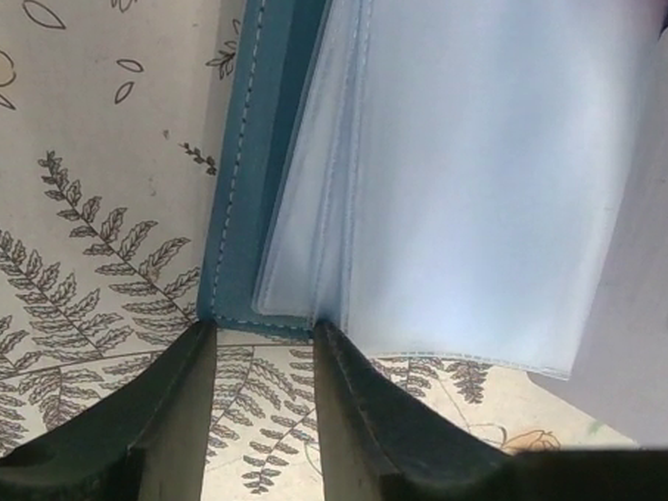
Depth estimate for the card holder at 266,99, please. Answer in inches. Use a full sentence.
The distance from the camera to the card holder at 266,99 is 4.9 inches.
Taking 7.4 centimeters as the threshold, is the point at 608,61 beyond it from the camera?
yes
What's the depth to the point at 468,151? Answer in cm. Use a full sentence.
Looking through the camera, the point at 468,151 is about 13.0 centimeters away.
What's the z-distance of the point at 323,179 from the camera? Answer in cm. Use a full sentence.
The point at 323,179 lies at roughly 13.2 centimeters from the camera.
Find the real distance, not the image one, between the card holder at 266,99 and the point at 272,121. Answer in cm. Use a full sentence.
The actual distance between the card holder at 266,99 and the point at 272,121 is close to 0.5 centimeters.
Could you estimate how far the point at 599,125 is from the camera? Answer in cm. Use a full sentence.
From where the picture was taken, the point at 599,125 is about 12.4 centimeters away.
